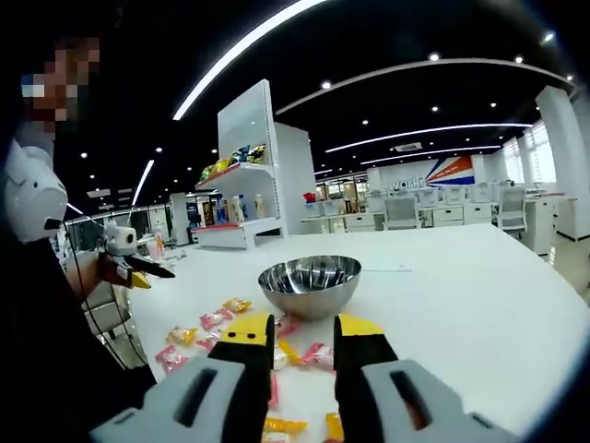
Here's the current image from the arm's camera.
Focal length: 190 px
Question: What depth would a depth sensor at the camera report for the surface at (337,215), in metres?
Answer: 2.73 m

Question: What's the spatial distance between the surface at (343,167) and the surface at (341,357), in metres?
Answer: 6.29 m

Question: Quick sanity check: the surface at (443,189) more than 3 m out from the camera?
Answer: No

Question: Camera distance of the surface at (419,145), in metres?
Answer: 5.24 m

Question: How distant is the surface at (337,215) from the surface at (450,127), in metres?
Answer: 3.93 m

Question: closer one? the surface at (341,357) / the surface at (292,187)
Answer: The surface at (341,357)

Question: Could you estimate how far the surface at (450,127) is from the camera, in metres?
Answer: 3.37 m

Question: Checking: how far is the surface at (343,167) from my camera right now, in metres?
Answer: 5.95 m

